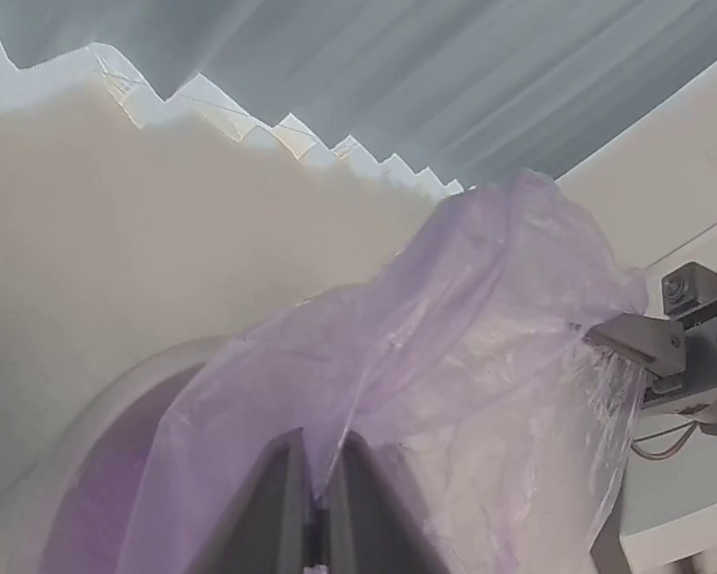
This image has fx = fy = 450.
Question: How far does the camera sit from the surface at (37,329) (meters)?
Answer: 0.336 meters

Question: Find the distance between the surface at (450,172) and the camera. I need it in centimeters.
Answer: 137.2 centimeters

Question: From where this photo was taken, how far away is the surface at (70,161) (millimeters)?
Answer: 426 millimeters

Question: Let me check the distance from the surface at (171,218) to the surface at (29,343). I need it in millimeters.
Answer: 243 millimeters

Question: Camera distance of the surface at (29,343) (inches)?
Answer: 12.8 inches

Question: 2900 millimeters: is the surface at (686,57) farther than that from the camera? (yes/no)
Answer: no

